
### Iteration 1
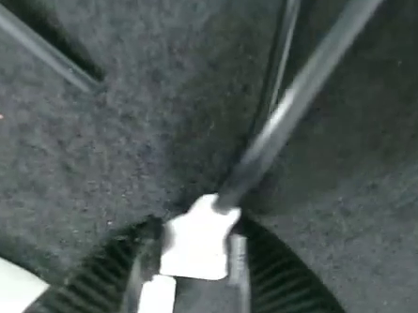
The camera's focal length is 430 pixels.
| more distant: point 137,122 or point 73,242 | point 73,242 |

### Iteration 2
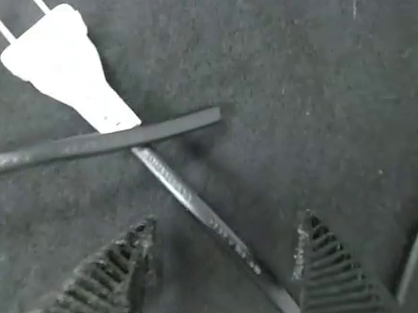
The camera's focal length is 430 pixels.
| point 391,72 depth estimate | 13.6 centimeters |
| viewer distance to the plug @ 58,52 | 12.1 centimeters |
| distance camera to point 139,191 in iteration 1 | 12.8 centimeters |
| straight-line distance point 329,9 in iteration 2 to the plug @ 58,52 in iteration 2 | 8.2 centimeters |

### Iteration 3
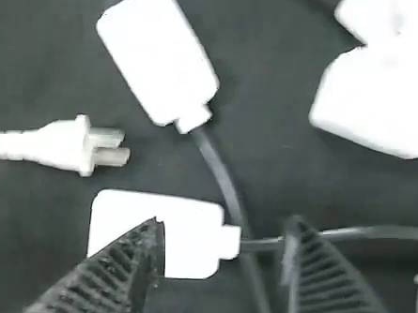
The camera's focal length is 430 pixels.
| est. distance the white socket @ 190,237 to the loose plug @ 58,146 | 6.3 centimeters |

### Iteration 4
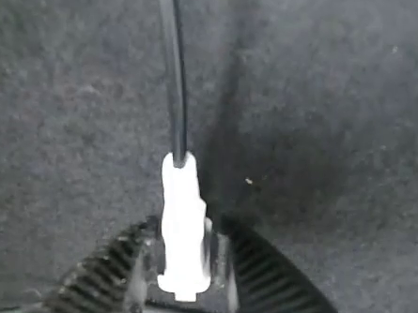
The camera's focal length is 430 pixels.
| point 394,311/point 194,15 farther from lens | point 394,311 |
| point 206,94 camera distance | 10.6 centimeters |
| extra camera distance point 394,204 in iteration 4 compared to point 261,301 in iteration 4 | 3.2 centimeters |

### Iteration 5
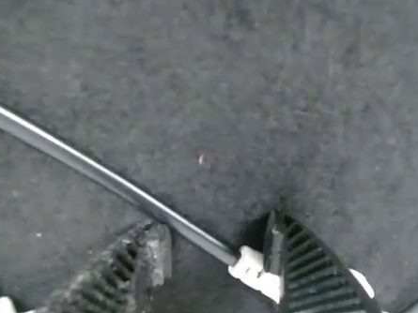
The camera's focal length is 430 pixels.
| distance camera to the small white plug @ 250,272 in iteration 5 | 11.8 centimeters |
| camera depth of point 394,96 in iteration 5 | 11.0 centimeters |
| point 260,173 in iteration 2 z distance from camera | 13.4 centimeters |
